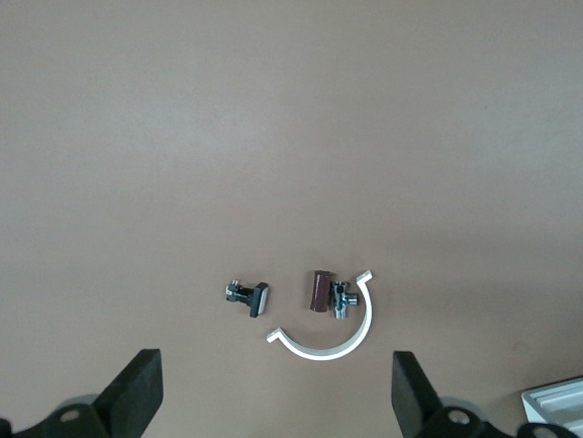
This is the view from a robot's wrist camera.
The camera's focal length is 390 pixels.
[request] From the camera, how far is the point at [273, 22]?
[1] 95.5 centimetres [2] 59.1 centimetres [3] 154.4 centimetres
[reply] [2] 59.1 centimetres
[request] Distance from camera: which is greater, the point at [124, 374] or the point at [473, 383]?
[1] the point at [124, 374] [2] the point at [473, 383]
[reply] [2] the point at [473, 383]
[request] How far off is the point at [14, 211] from whoever took this picture?
[1] 176.2 centimetres [2] 107.5 centimetres [3] 65.6 centimetres
[reply] [3] 65.6 centimetres
[request] depth of the point at [377, 117]
[1] 59.6 centimetres [2] 27.3 centimetres
[reply] [1] 59.6 centimetres
